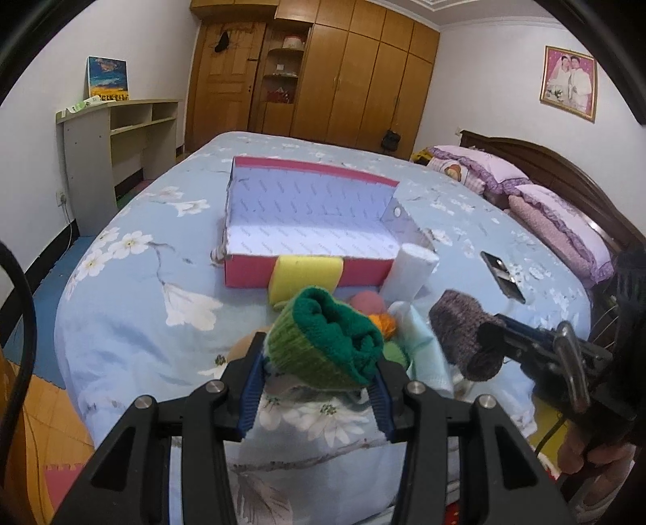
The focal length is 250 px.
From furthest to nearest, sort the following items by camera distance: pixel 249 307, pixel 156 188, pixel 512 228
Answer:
pixel 512 228 > pixel 156 188 > pixel 249 307

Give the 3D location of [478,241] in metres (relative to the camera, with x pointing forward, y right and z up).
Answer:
(0.556, 0.449, 0.094)

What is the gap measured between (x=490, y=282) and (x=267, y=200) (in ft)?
1.46

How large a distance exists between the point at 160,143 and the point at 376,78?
2.49 meters

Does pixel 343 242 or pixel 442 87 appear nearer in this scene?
pixel 343 242

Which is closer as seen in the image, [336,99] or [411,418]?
[411,418]

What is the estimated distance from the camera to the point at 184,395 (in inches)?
6.18

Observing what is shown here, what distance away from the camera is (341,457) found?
140 millimetres

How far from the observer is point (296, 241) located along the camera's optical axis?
0.34 m

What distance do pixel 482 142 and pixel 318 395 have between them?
250.9 centimetres

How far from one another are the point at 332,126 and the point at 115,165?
7.711ft

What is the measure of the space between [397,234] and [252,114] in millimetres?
3242

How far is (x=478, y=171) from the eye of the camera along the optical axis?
112.7cm

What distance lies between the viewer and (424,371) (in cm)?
16.0

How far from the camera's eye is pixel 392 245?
0.39 meters

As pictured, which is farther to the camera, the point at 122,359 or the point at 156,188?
the point at 156,188

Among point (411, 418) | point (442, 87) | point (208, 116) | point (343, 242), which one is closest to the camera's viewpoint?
point (411, 418)

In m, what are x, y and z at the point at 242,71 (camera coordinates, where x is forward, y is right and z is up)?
(2.291, -0.909, 2.646)

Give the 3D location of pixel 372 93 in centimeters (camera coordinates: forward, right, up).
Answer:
(232.7, 72.1, 219.6)

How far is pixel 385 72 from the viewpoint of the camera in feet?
7.04

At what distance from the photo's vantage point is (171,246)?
0.28 metres

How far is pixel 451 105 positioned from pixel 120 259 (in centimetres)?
315.9

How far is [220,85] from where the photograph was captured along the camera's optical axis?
2.38 m
